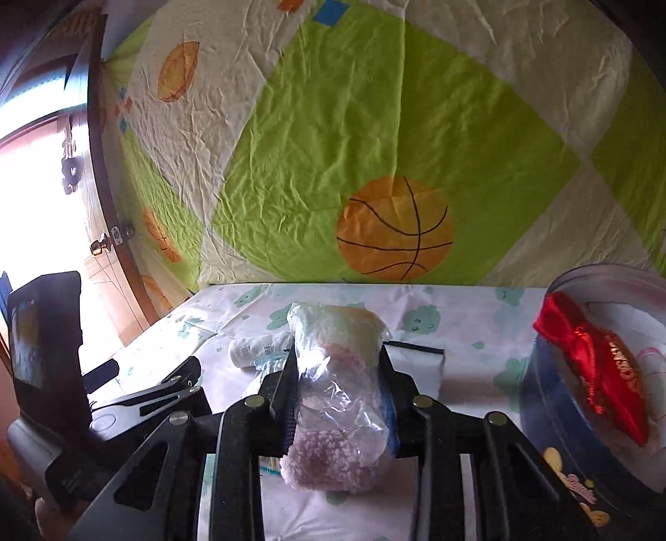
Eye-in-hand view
### How far is the surface at (496, 279) from where the picture was taken, in mm?
296 mm

### Checking: how far is the surface at (488, 473) from my camera right now, in mm?
47 mm

### When you look at this picture and think about how far things are from the camera, which would you say is nearer, the surface at (184, 322) or the surface at (379, 444)?
the surface at (379, 444)

### What's the depth to the surface at (356, 496), in mm?
126 mm

